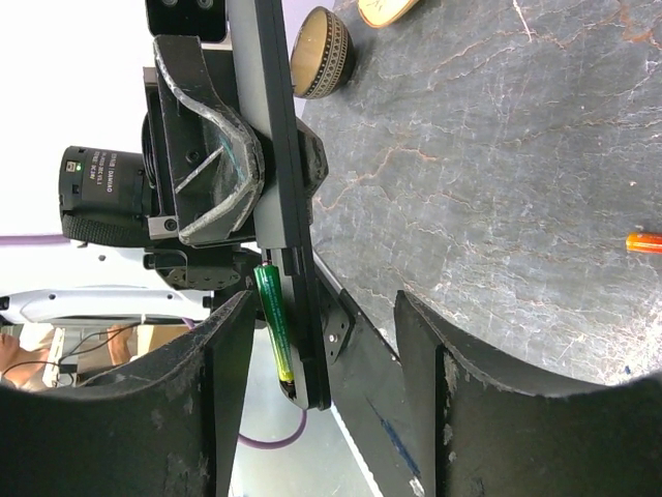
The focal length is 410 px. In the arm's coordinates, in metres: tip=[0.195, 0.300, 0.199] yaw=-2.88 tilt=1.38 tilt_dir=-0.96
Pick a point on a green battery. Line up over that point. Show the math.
Green battery: pixel (267, 274)
Spot straight below the gripper: (323, 298)
Gap right in the picture ~ -0.003 m
Gap up in the picture ~ 0.008 m
Picture right, in the arm's axes = (cos(yaw), sin(yaw)) = (cos(-2.88), sin(-2.88)) = (-0.966, -0.259)
Picture up, in the arm's axes = (-sin(yaw), cos(yaw)) = (0.259, -0.966)
Move = gap right * picture right + gap up * picture up = -0.003 * (-0.966, -0.259) + 0.008 * (0.259, -0.966) = (0.005, -0.007) m
Goal = tip + move = (0.195, 0.300) + (0.005, -0.007) = (0.200, 0.293) m
Length of the move = sqrt(0.005**2 + (-0.007)**2) = 0.009 m
Already lined up (within 0.02 m)? 0.009 < 0.02, so yes
